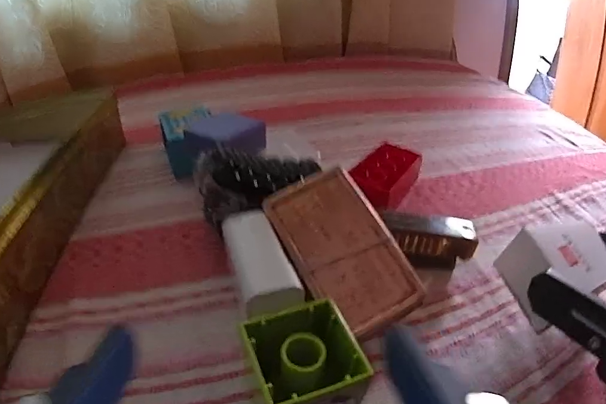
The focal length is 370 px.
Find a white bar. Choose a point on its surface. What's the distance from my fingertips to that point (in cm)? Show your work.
Where the fingertips would meet: at (257, 326), depth: about 13.1 cm
White bar: at (260, 259), depth: about 14.0 cm
Ahead = object depth - fingertip depth = 14.0 - 13.1 = 0.9 cm
Right of the fingertips: about 0.1 cm
Down from the fingertips: about -2.4 cm
Straight-line distance = sqrt(ahead^2 + right^2 + down^2) = sqrt(0.9^2 + 0.1^2 + (-2.4)^2) = 2.6 cm
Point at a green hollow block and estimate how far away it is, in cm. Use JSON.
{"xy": [308, 373], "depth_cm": 9.7}
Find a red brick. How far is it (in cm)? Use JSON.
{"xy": [388, 170], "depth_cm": 22.0}
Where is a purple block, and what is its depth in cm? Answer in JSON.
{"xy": [227, 131], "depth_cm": 21.2}
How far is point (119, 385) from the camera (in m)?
0.088
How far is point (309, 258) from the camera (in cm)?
15.0
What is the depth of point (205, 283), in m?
0.180
